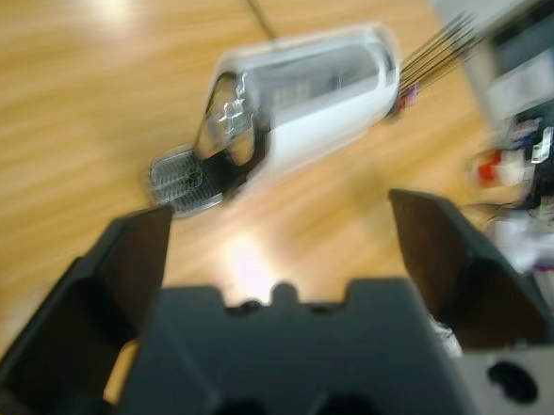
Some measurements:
dist the point at (221, 94) to the coffee machine located at (297, 98) ... 70 mm
larger camera distance the point at (464, 9) or the coffee machine located at (297, 98) ... the point at (464, 9)
depth reading for the point at (318, 54) ... 285 mm
shallower of the point at (506, 6) and the point at (56, 196) ... the point at (56, 196)
the point at (226, 353) depth from viewpoint ... 45 mm
